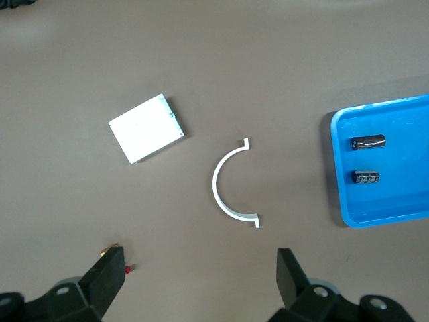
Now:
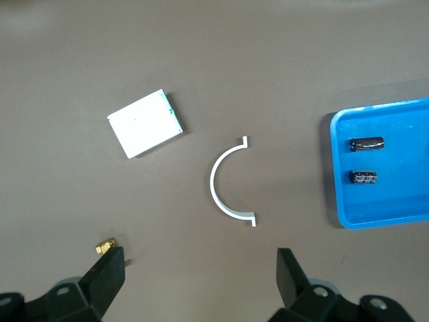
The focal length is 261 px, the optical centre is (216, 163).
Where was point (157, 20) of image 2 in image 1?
[155, 25]
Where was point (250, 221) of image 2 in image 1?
[253, 222]
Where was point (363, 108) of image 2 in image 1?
[363, 106]
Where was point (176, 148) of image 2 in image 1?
[178, 152]
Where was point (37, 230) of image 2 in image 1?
[42, 237]
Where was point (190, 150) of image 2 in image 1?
[191, 153]
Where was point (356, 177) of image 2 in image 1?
[359, 177]
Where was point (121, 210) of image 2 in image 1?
[125, 216]
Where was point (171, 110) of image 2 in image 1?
[171, 114]
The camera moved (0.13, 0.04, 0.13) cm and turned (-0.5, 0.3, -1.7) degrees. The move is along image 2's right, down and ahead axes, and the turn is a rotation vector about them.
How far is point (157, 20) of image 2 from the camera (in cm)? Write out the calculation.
Same point in image 1: (155, 25)
Lens distortion: small
Corrected for the turn = (155, 25) rotated by (0.5, -0.3, 1.7) degrees = (157, 20)
Disparity in x = 157 − 157 = 0 px, too small to triangulate
Depth by eye ≈ 55.6 cm
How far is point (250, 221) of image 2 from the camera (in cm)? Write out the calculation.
Same point in image 1: (253, 222)
Lens distortion: small
Corrected for the turn = (253, 222) rotated by (0.5, -0.3, 1.7) degrees = (250, 221)
Disparity in x = 250 − 250 = 0 px, too small to triangulate
Depth by eye ≈ 59.7 cm
